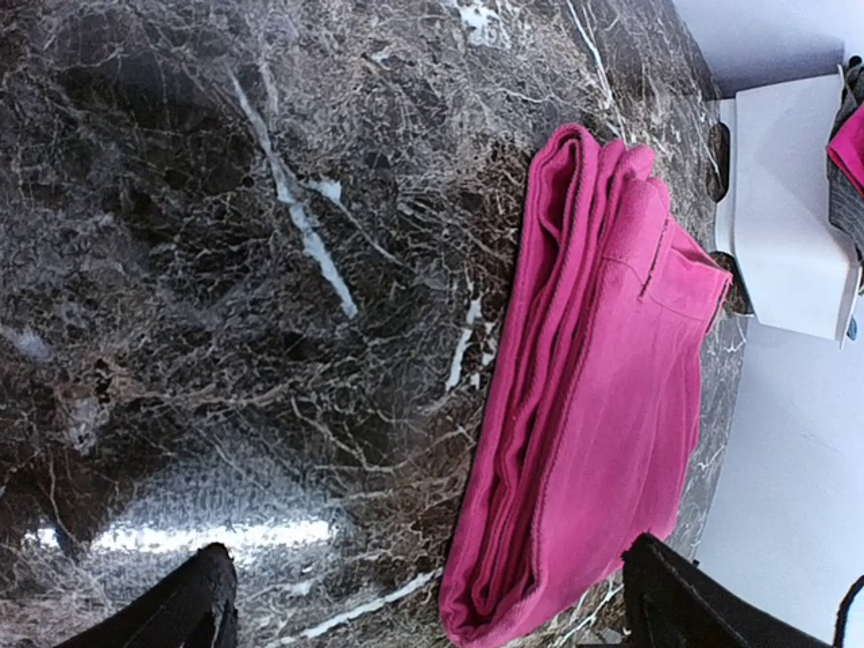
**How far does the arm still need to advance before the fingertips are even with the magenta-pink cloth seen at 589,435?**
3.9 inches

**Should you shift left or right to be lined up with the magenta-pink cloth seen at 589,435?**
right

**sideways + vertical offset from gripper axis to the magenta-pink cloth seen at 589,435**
right by 2.9 inches; down by 1.5 inches

